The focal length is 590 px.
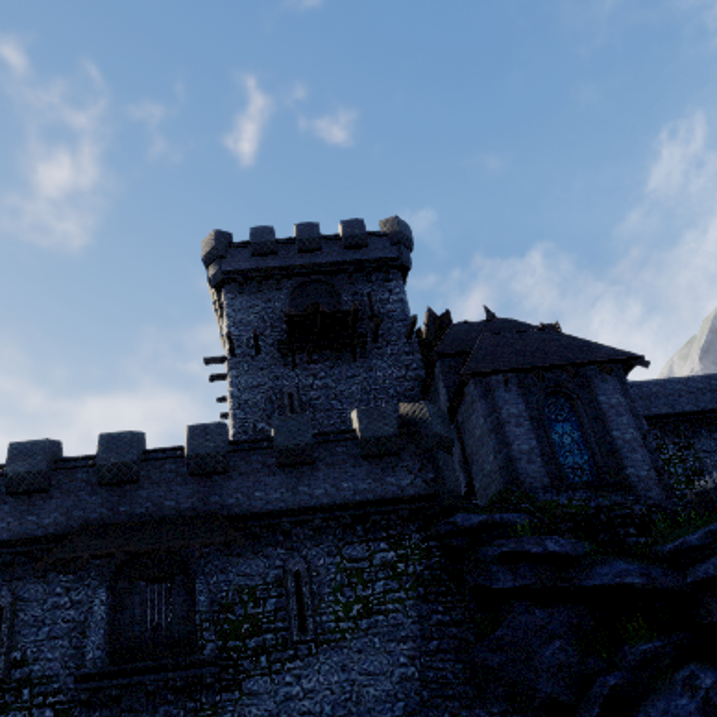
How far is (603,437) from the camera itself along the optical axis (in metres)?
22.0

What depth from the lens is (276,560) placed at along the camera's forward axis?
1858 centimetres

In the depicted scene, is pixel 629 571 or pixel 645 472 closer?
pixel 629 571

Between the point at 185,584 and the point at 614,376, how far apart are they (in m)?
17.5

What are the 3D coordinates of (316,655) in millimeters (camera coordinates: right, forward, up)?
(-1267, 16980, -9086)

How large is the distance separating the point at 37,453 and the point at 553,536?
1704cm

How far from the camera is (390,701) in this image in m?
16.4

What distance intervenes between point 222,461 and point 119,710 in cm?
810

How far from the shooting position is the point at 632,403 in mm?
22861

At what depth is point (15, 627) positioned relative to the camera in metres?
16.8

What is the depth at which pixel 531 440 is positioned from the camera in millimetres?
21430

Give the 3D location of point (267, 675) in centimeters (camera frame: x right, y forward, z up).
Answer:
(-274, 1655, -955)

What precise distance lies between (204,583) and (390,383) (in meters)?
14.5

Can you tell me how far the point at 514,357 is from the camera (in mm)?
23890

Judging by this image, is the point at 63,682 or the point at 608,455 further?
the point at 608,455

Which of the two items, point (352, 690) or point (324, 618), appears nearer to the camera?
point (352, 690)

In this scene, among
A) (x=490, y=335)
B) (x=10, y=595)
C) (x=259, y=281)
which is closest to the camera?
(x=10, y=595)

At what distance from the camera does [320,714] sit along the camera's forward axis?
16.1 metres

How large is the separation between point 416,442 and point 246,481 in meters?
6.15

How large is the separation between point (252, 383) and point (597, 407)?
15582 mm

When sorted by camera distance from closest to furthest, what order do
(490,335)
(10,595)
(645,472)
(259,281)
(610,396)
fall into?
(10,595)
(645,472)
(610,396)
(490,335)
(259,281)

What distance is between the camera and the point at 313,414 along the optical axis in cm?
2820

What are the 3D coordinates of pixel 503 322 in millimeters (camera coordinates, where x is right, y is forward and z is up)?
(7169, 30413, 1588)
